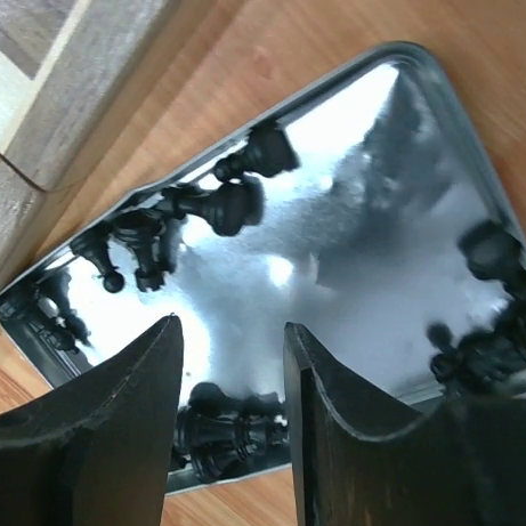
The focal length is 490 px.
(1) How far from the tips of my gripper is the shiny tin at pixel (x=478, y=161)?
Solution: Around 8.6 centimetres to the shiny tin at pixel (x=478, y=161).
